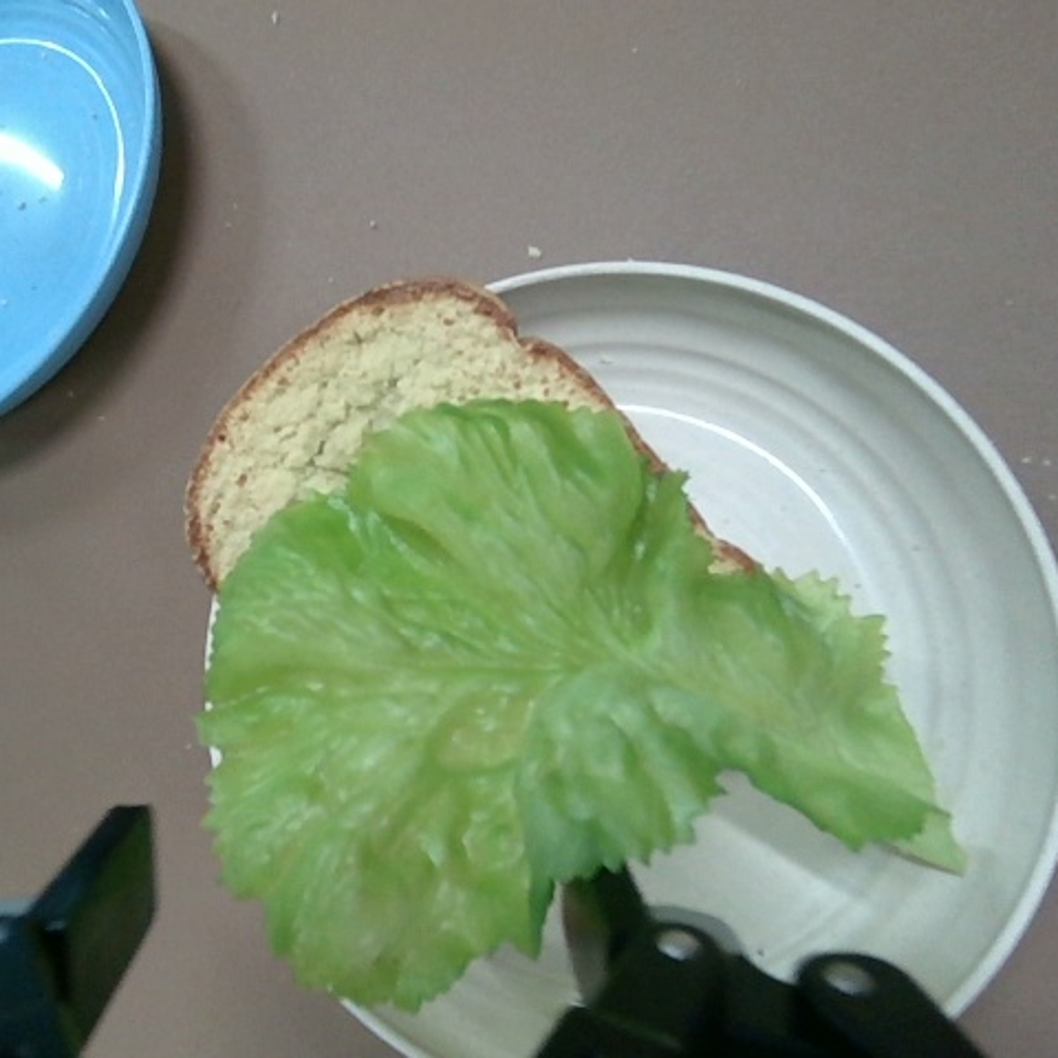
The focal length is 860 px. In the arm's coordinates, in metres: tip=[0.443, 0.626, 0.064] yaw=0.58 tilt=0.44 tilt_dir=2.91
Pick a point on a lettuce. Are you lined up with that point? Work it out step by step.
Lettuce: at (490, 677)
Where the gripper would land: (363, 843)
Error right in the picture ≈ 0.034 m
Error up in the picture ≈ 0.030 m
Picture right, in the arm's axes = (cos(yaw), sin(yaw)) = (cos(0.58), sin(0.58)) = (0.836, 0.548)
Picture up, in the arm's axes = (-sin(yaw), cos(yaw)) = (-0.548, 0.836)
Move = error right × picture right + error up × picture up = 0.034 × (0.836, 0.548) + 0.030 × (-0.548, 0.836) = (0.012, 0.044) m
Goal = tip + move = (0.443, 0.626) + (0.012, 0.044) = (0.455, 0.670) m
Distance to move = √(0.012² + 0.044²) = 0.046 m
Lined up (within 0.02 m)? 0.046 ≥ 0.02, so no
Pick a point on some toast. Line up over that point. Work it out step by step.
Toast: at (417, 342)
Where the gripper would land: (363, 843)
Error right in the picture ≈ 0.004 m
Error up in the picture ≈ 0.114 m
Picture right, in the arm's axes = (cos(yaw), sin(yaw)) = (cos(0.58), sin(0.58)) = (0.836, 0.548)
Picture up, in the arm's axes = (-sin(yaw), cos(yaw)) = (-0.548, 0.836)
Move = error right × picture right + error up × picture up = 0.004 × (0.836, 0.548) + 0.114 × (-0.548, 0.836) = (-0.059, 0.097) m
Goal = tip + move = (0.443, 0.626) + (-0.059, 0.097) = (0.384, 0.723) m
Distance to move = √((-0.059)² + 0.097²) = 0.114 m
Already lined up (within 0.02 m)? 0.114 ≥ 0.02, so no
